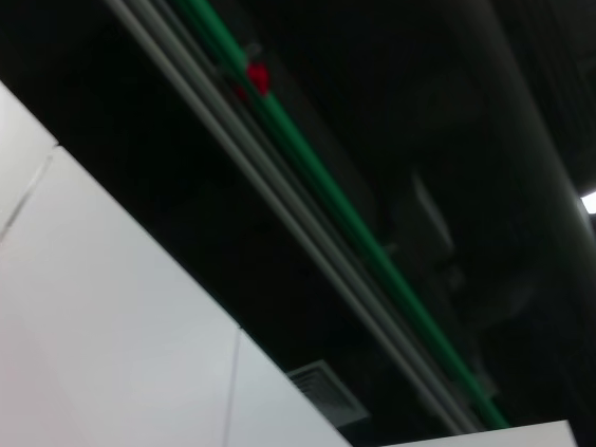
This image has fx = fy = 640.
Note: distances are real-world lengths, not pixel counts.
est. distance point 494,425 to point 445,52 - 178cm
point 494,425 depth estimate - 305cm
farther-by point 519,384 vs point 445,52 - 101cm
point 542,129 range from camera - 253cm
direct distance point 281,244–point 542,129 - 111cm
